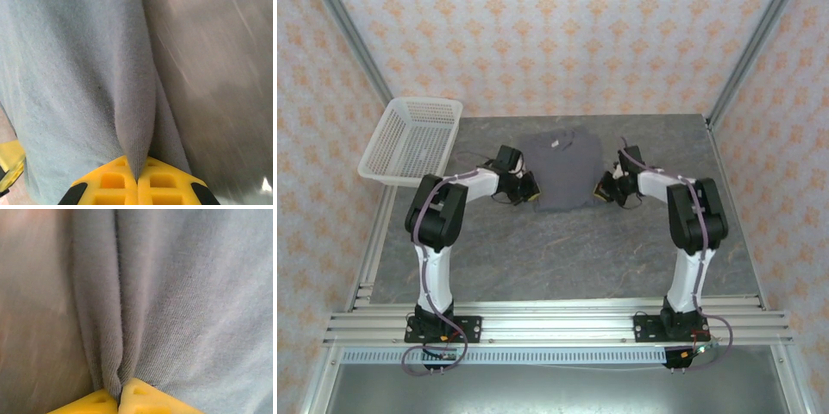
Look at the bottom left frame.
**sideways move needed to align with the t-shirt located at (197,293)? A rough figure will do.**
3 centimetres right to line up with the t-shirt located at (197,293).

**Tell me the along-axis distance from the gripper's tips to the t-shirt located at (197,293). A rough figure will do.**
About 3 centimetres, forward only.

